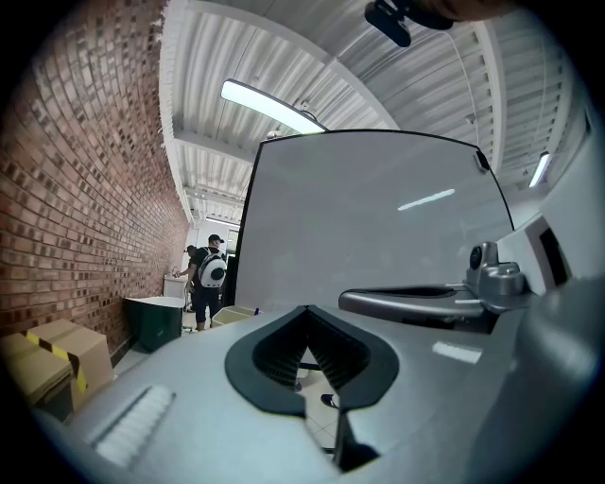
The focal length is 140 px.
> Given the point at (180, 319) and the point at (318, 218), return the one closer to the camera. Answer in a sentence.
Out of the point at (180, 319) and the point at (318, 218), closest to the camera is the point at (318, 218).
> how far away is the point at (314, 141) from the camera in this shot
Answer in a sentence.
In this image, the depth of the point at (314, 141) is roughly 55.7cm.
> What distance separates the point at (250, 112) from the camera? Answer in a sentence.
In this image, the depth of the point at (250, 112) is roughly 143.5cm.
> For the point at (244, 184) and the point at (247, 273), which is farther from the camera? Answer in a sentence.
Of the point at (244, 184) and the point at (247, 273), the one farther from the camera is the point at (244, 184).
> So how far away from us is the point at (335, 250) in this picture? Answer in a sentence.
In camera coordinates, the point at (335, 250) has a depth of 41.6cm.
